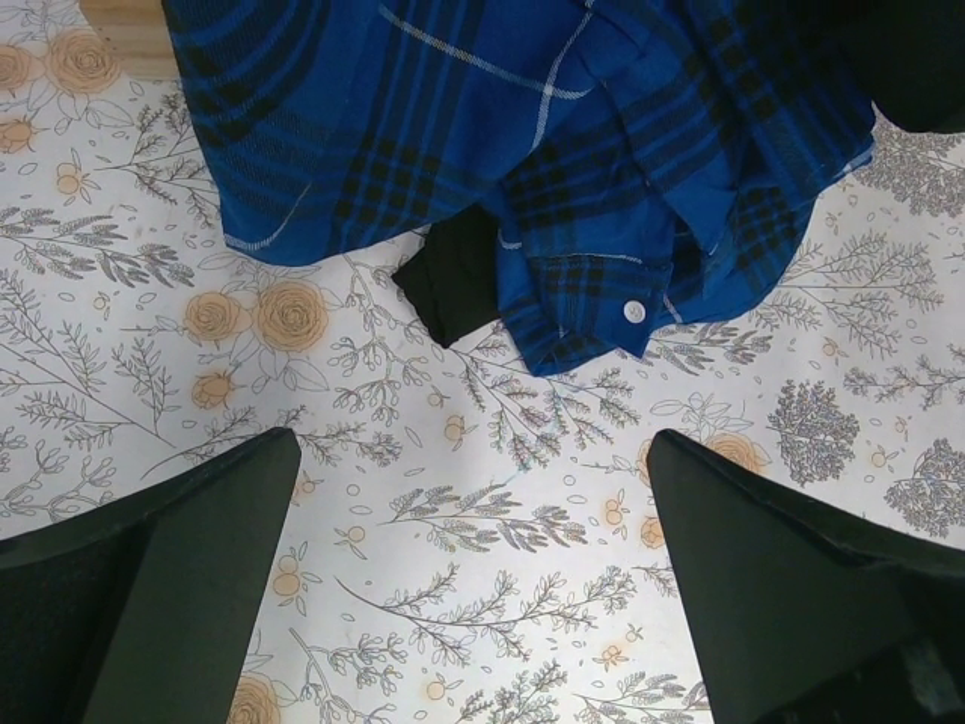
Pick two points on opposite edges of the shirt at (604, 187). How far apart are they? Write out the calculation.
Real span ≈ 20.7 cm
Edge pixels: (219, 187), (825, 187)
Apparent span = 825 - 219 = 606 px
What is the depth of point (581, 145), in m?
0.246
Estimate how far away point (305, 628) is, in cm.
29.5
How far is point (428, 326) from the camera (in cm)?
31.8
